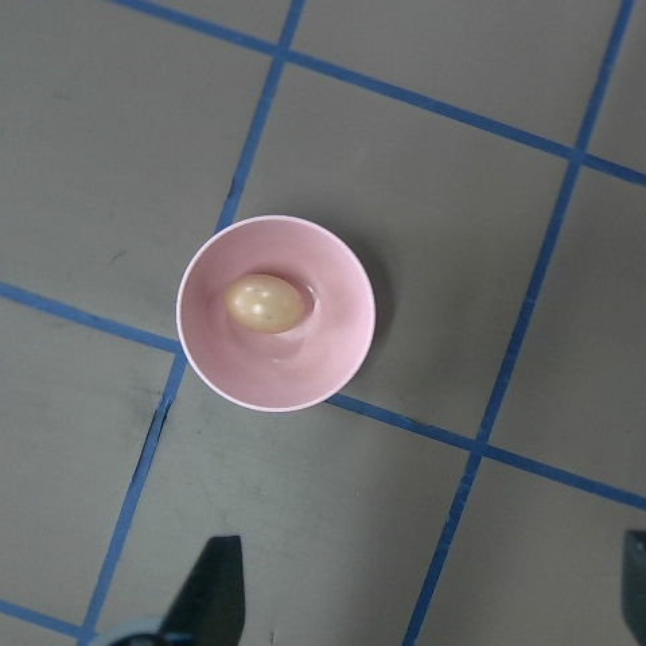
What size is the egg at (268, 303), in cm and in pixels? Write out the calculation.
Actual size ≈ 5.9 cm
Edges: (225, 303), (304, 303)
Size in pixels = 304 − 225 = 79 px
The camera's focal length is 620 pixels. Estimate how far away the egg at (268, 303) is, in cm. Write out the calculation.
Distance = focal length × actual size / size in pixels = 620 × 5.9 / 79 = 46.3 cm
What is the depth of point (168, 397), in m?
0.483
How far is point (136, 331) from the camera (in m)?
0.481
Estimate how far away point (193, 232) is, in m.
0.480
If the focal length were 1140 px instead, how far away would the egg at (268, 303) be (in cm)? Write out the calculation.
Distance = focal length × actual size / size in pixels = 1140 × 5.9 / 79 = 85.1 cm
